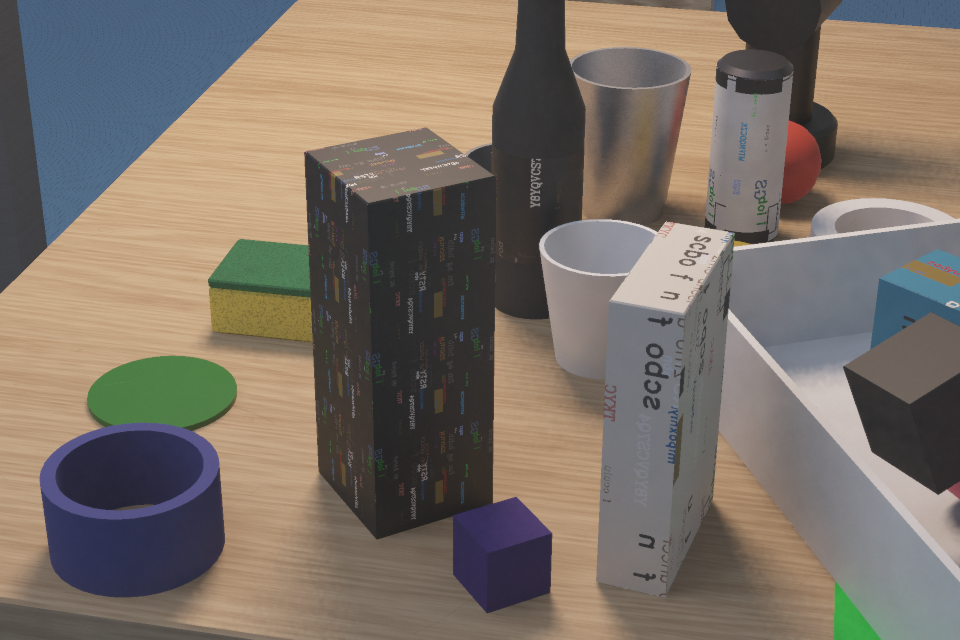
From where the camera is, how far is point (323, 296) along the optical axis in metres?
0.919

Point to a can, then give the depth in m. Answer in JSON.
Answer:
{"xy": [748, 144], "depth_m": 1.210}

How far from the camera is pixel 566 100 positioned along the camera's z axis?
3.584ft

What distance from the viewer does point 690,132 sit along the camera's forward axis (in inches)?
56.98

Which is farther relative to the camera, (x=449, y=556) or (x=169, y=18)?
(x=169, y=18)

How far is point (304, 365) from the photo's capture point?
1.098 m

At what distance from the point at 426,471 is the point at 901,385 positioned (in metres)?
0.251

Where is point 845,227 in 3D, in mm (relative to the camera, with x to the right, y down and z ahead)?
(264, -67, 1256)

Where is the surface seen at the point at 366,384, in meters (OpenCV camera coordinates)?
(-0.058, 0.033, 0.892)

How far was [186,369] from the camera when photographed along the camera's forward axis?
42.69 inches

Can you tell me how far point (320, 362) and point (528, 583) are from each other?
169mm

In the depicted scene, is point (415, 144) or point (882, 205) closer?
point (415, 144)

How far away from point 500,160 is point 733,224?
21.3cm

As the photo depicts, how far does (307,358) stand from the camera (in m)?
1.106

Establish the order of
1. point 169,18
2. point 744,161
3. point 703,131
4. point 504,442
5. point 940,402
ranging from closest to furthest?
point 940,402 → point 504,442 → point 744,161 → point 703,131 → point 169,18

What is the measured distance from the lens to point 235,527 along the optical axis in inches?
37.05

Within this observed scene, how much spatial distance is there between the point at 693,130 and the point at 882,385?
61.8 cm

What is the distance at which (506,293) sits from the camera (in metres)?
1.153

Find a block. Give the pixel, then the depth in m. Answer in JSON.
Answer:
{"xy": [913, 400], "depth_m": 0.844}
